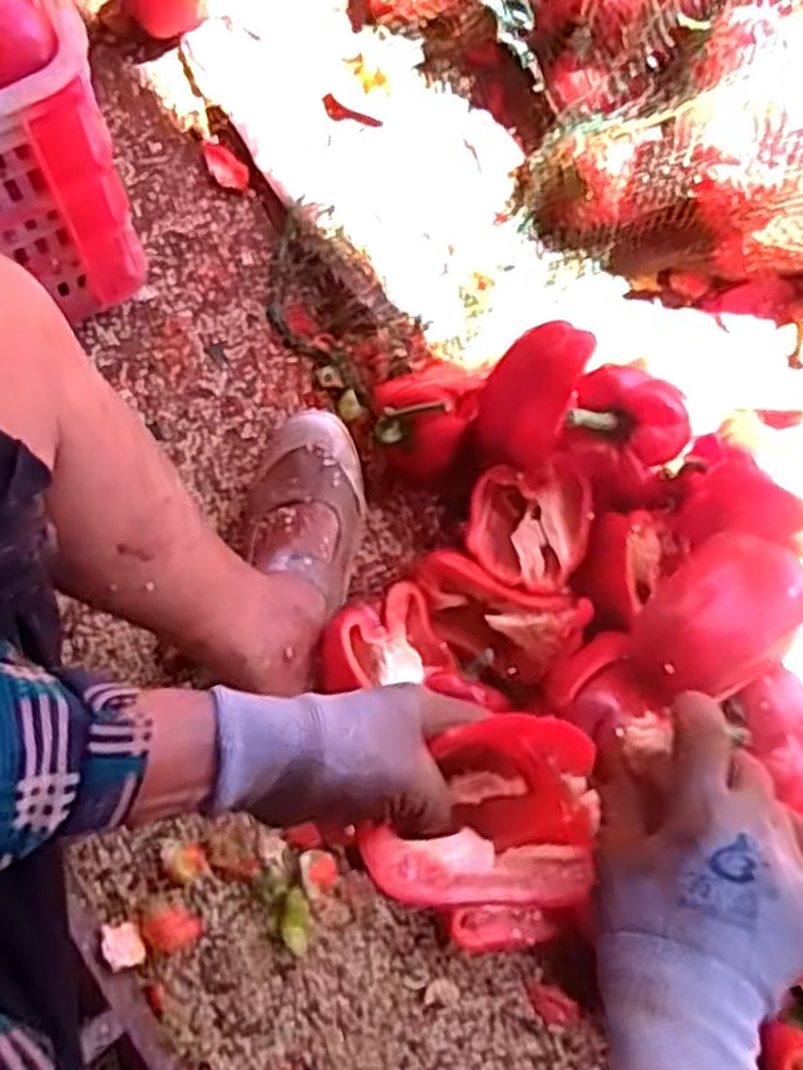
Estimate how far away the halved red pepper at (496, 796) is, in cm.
44.2
